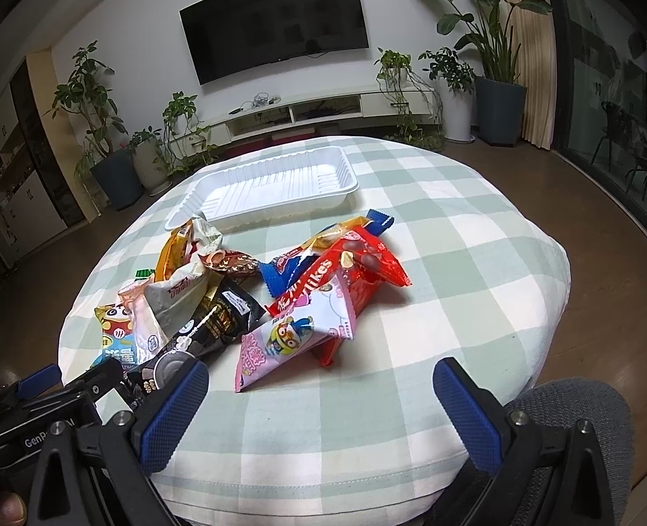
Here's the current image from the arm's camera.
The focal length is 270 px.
Camera-to-point at (102, 364) range?
(1) 25.4cm (2) 50.6cm (3) 6.4cm (4) 12.8cm
4
The point at (258, 273) further away than the point at (455, 193)?
(1) Yes (2) No
2
The point at (300, 182) and the point at (258, 273): distance?
(1) 8.5cm (2) 13.7cm (3) 22.1cm
3
distance camera the point at (136, 394)
(1) 16.2cm (2) 24.3cm
1
